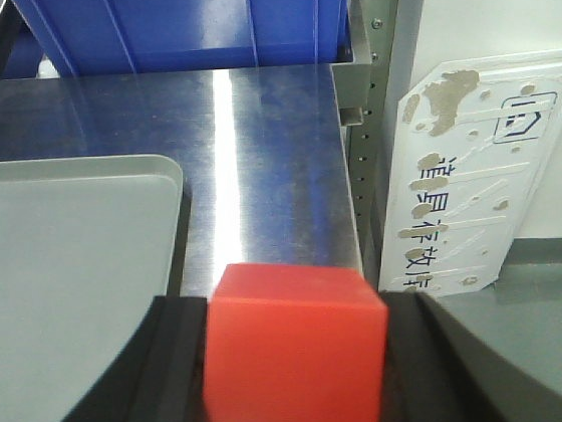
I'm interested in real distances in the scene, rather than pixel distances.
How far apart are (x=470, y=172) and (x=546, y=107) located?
0.555 ft

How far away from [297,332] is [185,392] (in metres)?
0.020

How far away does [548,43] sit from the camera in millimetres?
765

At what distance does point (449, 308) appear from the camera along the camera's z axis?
124.0cm

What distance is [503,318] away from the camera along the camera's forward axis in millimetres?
1210

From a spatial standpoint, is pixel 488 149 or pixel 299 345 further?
pixel 488 149

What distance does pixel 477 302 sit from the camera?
1.242m

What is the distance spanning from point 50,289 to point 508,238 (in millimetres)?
1002

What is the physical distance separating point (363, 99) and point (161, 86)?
9.16 inches

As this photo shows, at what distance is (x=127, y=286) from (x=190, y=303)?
0.272 metres

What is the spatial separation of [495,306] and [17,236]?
1128 millimetres

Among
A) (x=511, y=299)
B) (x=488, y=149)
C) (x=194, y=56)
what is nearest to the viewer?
(x=194, y=56)

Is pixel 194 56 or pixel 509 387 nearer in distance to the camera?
pixel 509 387

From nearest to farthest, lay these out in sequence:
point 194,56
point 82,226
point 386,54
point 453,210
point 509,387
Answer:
point 509,387 < point 82,226 < point 194,56 < point 386,54 < point 453,210

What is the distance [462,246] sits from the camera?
110.6cm

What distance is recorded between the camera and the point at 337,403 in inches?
3.49

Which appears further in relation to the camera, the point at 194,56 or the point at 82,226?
the point at 194,56

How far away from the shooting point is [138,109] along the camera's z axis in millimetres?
496

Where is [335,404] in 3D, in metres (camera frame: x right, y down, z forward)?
(0.009, 0.032, 0.085)

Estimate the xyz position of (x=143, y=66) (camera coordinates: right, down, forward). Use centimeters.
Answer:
(-15.0, -15.7, 54.1)

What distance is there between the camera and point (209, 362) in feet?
0.279

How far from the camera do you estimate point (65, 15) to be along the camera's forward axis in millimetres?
489

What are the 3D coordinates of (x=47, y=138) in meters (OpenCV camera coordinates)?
(-0.221, -0.069, 0.477)
